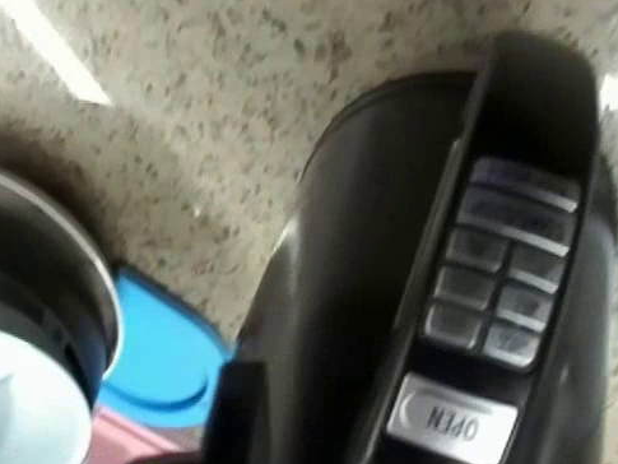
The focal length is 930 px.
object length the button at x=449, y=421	1.2 inches.
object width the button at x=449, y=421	0.7 inches.
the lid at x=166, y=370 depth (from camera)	22.8 inches.
